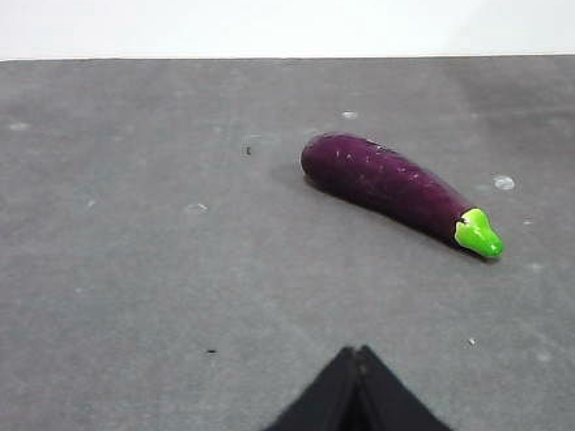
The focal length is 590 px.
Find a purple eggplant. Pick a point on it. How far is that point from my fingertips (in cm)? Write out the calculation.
Where the fingertips would meet: at (359, 388), depth ≈ 12.3 cm
Purple eggplant: at (399, 190), depth ≈ 39.4 cm
Ahead = object depth - fingertip depth = 39.4 - 12.3 = 27.1 cm
Right of the fingertips ≈ 2.9 cm
Down from the fingertips ≈ -6.7 cm
Straight-line distance = √(ahead² + right² + down²) = √(27.1² + 2.9² + (-6.7)²) = 28.1 cm
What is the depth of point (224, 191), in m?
0.45
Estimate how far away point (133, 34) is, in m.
0.71
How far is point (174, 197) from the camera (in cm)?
43.4
